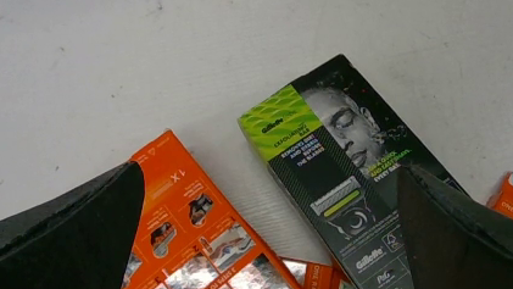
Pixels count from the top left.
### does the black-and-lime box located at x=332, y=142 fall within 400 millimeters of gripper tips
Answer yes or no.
Yes

